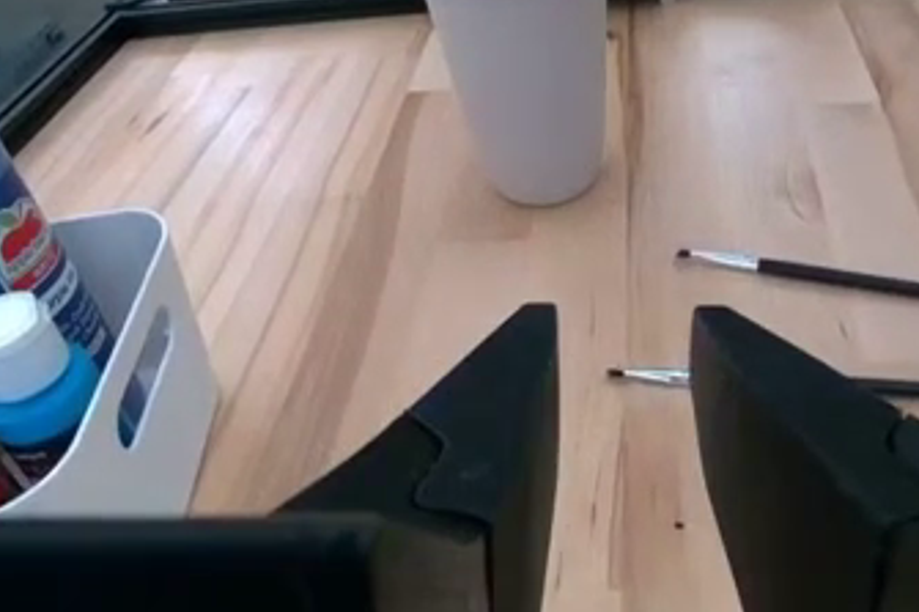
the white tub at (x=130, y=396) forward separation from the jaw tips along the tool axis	151 mm
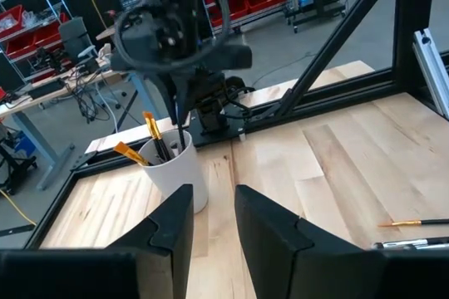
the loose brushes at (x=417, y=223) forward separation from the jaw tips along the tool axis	161 mm
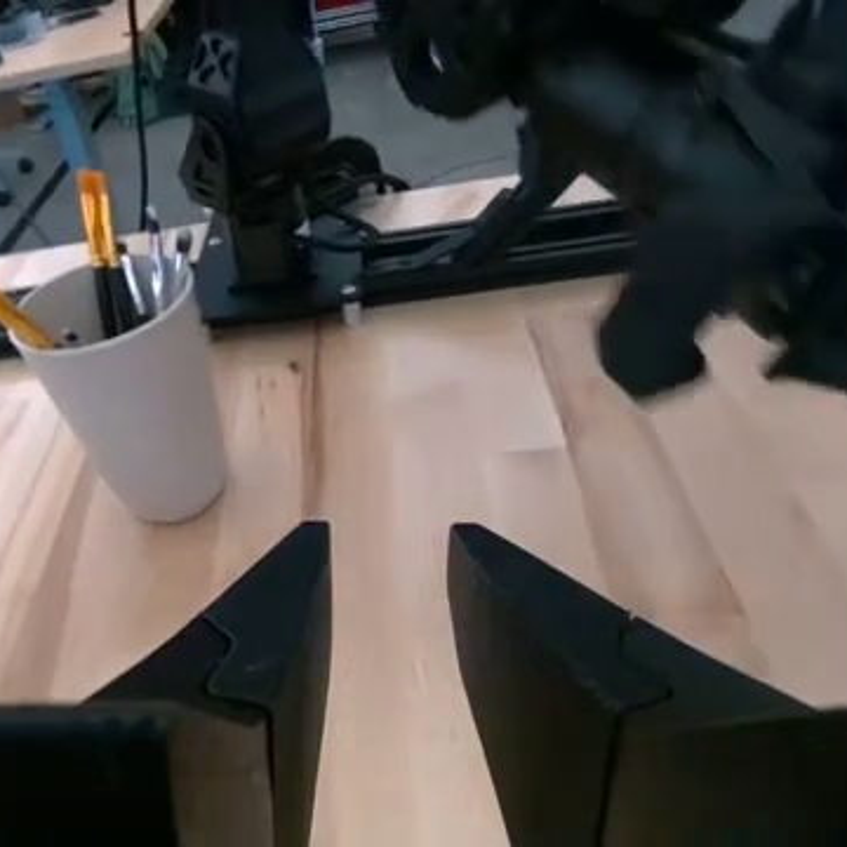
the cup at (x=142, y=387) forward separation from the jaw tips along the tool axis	228 mm
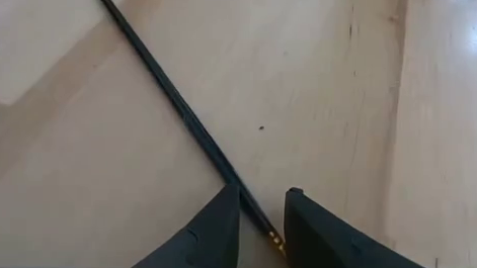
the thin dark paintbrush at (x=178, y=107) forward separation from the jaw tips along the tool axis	25 mm
